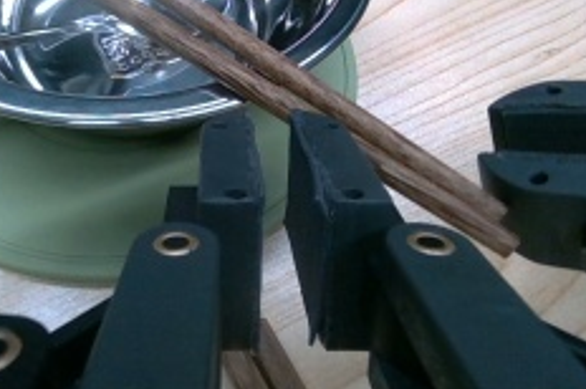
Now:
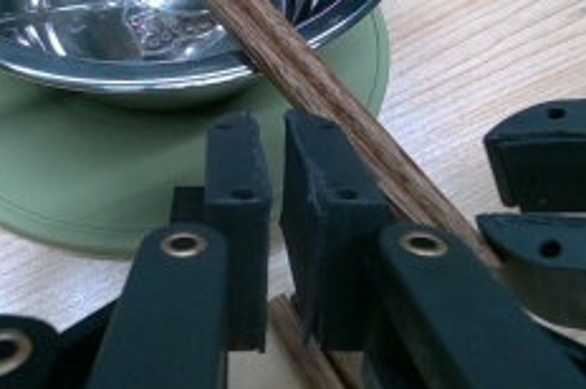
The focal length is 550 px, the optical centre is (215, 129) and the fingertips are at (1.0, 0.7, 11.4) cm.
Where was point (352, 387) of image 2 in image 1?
out of view
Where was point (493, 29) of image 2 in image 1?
[461, 66]
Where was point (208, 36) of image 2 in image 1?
[179, 61]
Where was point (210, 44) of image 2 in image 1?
[181, 69]
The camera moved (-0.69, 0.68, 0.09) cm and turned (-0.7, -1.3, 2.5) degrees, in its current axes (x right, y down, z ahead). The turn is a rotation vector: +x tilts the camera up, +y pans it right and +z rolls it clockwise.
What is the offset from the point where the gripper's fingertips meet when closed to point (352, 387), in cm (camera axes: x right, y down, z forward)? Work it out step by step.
Same point in image 1: out of view, so can't triangulate
Estimated depth ≈ 10.9 cm
Right of the camera = (x − centre x) × depth ÷ focal length = (352 − 215) × 10.9 ÷ 550 = 2.7 cm
Down from the camera = (y − centre y) × depth ÷ focal length = (387 − 129) × 10.9 ÷ 550 = 5.1 cm
Offset = (right, down, depth) − fingertips = (2.7, 5.1, 10.9) − (1.0, 0.7, 11.4) = (1.7, 4.4, -0.5) cm
Between the fingers? no
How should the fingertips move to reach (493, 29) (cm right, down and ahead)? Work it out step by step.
Same point in image 1: (461, 66)
Lens distortion: small
Corrected for the turn = (461, 66) rotated by (0.7, 1.3, -2.5) degrees = (473, 47)
Parallax in x = 473 − 493 = -20 px
Pixels from centre = 473 − 215 = 258 px
Depth = (focal length × move right − pixels from centre × move ahead) ÷ parallax = (550 × (-0.69) − 258 × 0.09) ÷ (-20) = (-379.5 − 23.22) ÷ (-20) = -402.72 ÷ (-20) = 20.1 cm
Right of the camera = (x − centre x) × depth ÷ focal length = (493 − 215) × 20.1 ÷ 550 = 10.2 cm
Down from the camera = (y − centre y) × depth ÷ focal length = (29 − 129) × 20.1 ÷ 550 = -3.7 cm
Offset = (right, down, depth) − fingertips = (10.2, -3.7, 20.1) − (1.0, 0.7, 11.4) = (9.2, -4.4, 8.7) cm
Between the fingers? no
